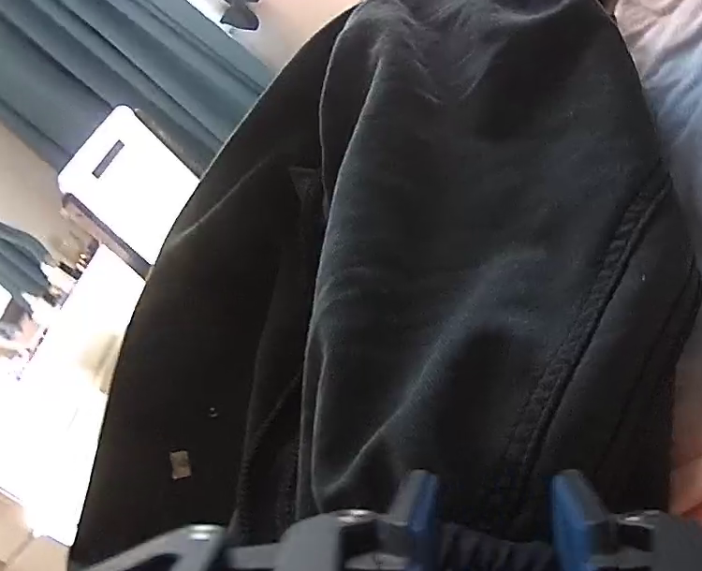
Would the point at (130, 122) be farther from the viewpoint than the point at (280, 236)? Answer: yes
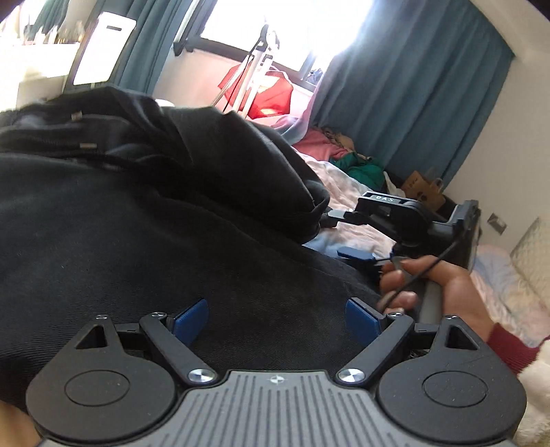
Would the cardboard box located at (423, 189) be farther from the viewpoint than the red garment located at (272, 96)? Answer: yes
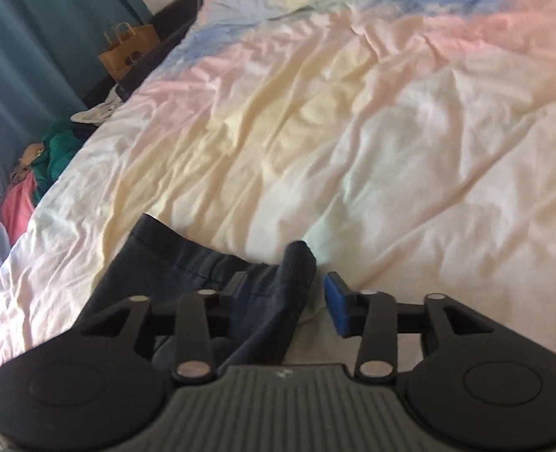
Would the point at (140, 32) be farther from the viewpoint than the point at (67, 251)? Answer: yes
